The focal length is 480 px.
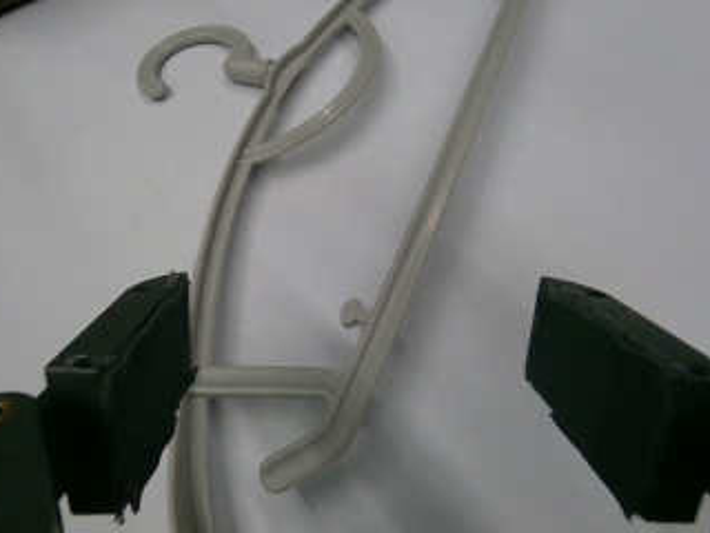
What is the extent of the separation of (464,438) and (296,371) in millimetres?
58

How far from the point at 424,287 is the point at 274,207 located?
0.241 feet

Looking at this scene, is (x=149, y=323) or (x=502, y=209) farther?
(x=502, y=209)

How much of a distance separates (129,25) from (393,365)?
262 mm

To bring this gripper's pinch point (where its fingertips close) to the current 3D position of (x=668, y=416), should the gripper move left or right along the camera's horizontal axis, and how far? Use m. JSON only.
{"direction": "right", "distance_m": 0.044}

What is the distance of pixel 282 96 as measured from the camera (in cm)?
23.6

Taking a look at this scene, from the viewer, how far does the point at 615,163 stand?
21.5 centimetres

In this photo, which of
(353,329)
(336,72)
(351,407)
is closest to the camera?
(351,407)

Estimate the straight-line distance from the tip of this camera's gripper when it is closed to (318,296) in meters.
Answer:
0.075

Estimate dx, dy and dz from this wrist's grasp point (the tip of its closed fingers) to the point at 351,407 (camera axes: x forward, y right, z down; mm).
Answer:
(31, 0, 35)

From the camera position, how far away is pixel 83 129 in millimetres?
239

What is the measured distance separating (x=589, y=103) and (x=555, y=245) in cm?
8.3

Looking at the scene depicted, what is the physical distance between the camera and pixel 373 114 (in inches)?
9.23

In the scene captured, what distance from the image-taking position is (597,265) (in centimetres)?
19.0

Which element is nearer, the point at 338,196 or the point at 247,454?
the point at 247,454

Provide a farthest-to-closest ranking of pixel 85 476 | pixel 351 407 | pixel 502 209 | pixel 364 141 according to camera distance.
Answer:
pixel 364 141
pixel 502 209
pixel 351 407
pixel 85 476

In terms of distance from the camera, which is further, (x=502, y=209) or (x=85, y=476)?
(x=502, y=209)

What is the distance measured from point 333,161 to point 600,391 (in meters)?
0.163

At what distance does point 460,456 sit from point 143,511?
0.103 meters

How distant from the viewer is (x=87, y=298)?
189mm

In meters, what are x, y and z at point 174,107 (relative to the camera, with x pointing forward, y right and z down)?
(0.244, -0.095, -0.083)

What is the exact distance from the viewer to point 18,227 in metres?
0.208

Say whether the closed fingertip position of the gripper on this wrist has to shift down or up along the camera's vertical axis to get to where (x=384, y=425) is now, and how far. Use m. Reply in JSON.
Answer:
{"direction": "down", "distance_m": 0.046}

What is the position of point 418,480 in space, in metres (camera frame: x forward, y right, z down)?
(0.152, 0.019, 0.067)

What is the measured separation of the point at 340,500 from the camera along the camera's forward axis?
0.491 ft

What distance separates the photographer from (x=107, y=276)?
19.4cm

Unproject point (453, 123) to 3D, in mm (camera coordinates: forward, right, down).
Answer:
(212, 42, -62)
